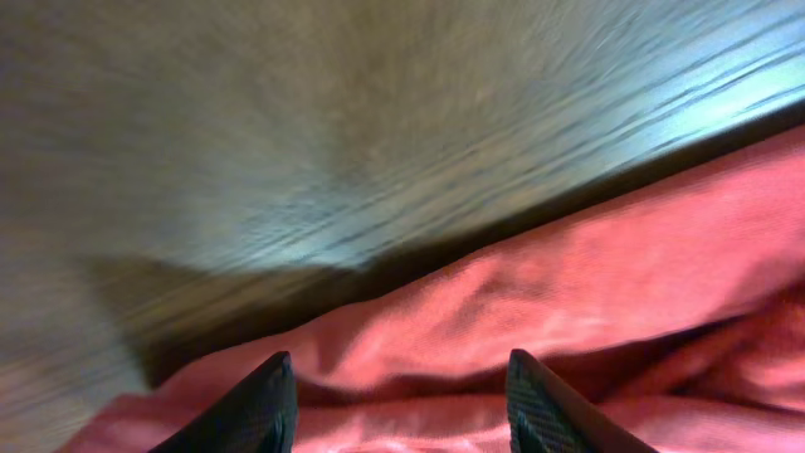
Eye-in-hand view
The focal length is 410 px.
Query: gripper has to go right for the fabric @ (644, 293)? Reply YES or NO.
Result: YES
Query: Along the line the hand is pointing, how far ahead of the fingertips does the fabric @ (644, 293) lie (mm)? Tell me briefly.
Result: Around 24 mm forward.
